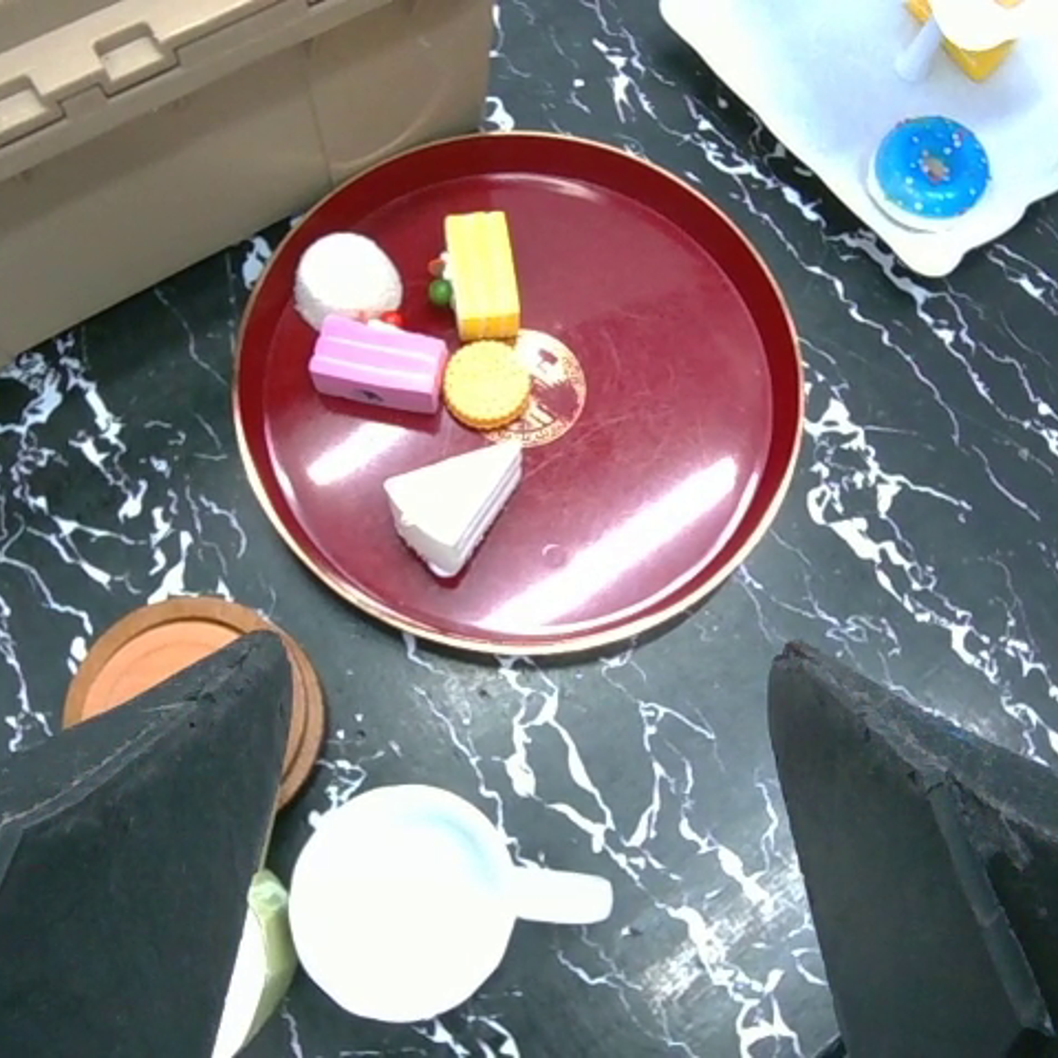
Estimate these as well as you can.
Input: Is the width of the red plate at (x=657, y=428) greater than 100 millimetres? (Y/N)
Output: Y
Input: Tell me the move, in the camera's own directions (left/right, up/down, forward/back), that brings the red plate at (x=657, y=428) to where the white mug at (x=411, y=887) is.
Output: 115 millimetres left; 197 millimetres down; 151 millimetres back
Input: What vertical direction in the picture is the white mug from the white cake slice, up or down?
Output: Down
